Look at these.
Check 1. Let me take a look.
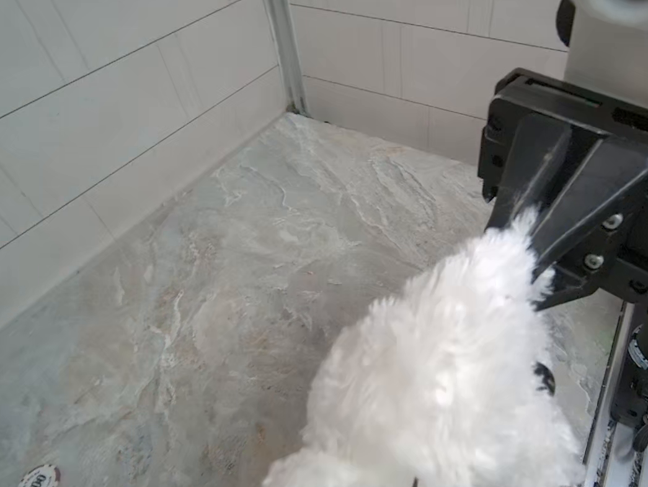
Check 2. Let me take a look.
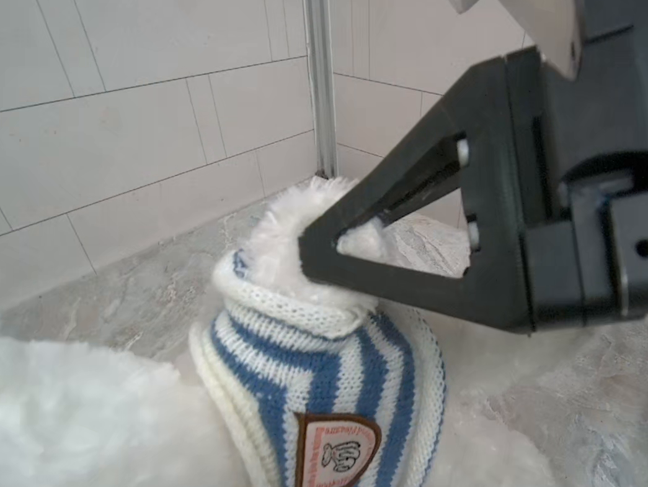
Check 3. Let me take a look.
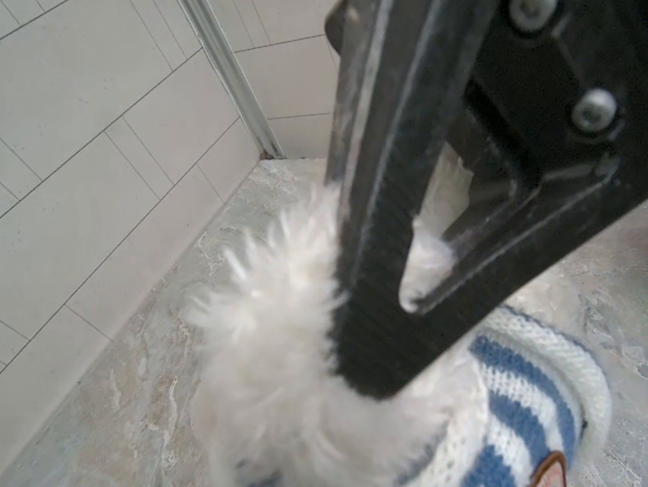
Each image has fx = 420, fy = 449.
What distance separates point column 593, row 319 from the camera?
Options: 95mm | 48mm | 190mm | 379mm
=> 379mm
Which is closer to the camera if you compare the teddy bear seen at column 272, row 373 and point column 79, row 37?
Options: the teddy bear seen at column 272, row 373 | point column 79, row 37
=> the teddy bear seen at column 272, row 373
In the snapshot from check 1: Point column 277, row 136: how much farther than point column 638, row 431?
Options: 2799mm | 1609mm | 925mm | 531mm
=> 531mm
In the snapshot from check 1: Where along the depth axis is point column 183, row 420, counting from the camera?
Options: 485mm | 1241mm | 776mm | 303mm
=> 485mm
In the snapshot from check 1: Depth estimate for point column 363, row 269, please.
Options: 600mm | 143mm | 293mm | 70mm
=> 600mm
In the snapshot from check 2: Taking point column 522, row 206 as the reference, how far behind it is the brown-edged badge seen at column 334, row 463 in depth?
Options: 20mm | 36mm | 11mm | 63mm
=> 36mm
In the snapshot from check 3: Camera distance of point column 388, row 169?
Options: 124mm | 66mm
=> 66mm
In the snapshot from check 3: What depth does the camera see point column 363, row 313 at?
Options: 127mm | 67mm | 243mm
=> 67mm
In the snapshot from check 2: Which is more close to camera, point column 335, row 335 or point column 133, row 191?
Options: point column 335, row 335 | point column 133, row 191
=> point column 335, row 335
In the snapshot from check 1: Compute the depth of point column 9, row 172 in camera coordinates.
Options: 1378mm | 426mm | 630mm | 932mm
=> 630mm
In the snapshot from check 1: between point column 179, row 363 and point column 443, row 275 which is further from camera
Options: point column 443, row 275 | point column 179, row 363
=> point column 179, row 363
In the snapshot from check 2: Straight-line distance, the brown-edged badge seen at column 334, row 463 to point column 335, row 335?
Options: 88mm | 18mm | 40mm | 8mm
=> 40mm
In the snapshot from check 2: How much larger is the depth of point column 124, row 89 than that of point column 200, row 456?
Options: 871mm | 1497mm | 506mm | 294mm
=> 506mm
